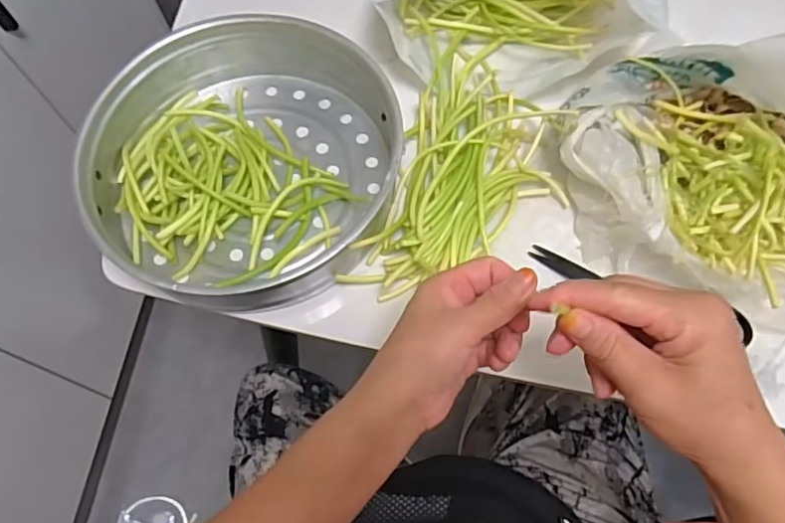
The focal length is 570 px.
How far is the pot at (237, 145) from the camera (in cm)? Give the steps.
Edges: (74, 157), (401, 157)
Real size ≈ 27.9 cm
Apparent size = 401 − 74 = 327 px
Depth = focal length × real size ÷ apparent size = 570 × 27.9 ÷ 327 = 48.6 cm
